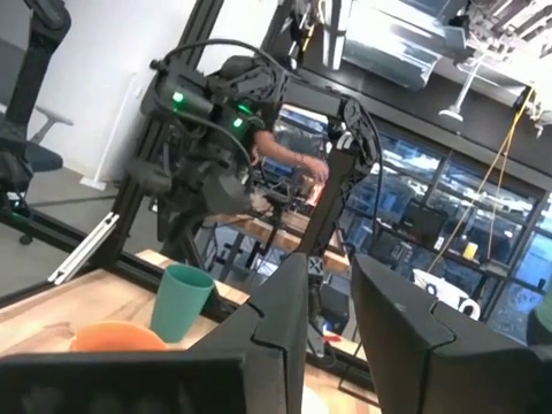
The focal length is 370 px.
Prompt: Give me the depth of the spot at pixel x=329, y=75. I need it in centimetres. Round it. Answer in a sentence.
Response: The spot at pixel x=329, y=75 is at a depth of 434 centimetres.

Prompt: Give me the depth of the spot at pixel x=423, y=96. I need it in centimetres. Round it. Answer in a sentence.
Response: The spot at pixel x=423, y=96 is at a depth of 425 centimetres.

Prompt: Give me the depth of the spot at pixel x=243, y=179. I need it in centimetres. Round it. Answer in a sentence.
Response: The spot at pixel x=243, y=179 is at a depth of 49 centimetres.

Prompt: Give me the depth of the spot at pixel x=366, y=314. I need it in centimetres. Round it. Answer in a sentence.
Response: The spot at pixel x=366, y=314 is at a depth of 9 centimetres.

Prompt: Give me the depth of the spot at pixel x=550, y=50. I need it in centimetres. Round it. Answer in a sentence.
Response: The spot at pixel x=550, y=50 is at a depth of 303 centimetres.

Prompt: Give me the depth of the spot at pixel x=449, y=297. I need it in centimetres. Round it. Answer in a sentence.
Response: The spot at pixel x=449, y=297 is at a depth of 48 centimetres.

